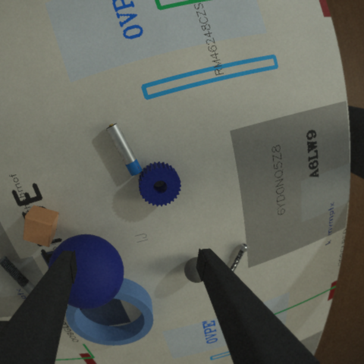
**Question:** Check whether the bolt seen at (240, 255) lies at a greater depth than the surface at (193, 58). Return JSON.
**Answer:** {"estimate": true}

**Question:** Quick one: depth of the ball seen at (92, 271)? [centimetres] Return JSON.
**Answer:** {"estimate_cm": 18.1}

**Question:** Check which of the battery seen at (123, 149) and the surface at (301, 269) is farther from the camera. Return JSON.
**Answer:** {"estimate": "surface at (301, 269)"}

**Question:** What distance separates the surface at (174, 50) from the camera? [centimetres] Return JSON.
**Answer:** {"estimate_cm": 19.2}

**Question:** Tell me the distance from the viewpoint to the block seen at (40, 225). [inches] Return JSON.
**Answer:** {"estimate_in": 7.7}

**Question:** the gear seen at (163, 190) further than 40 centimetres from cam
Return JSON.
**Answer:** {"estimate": false}

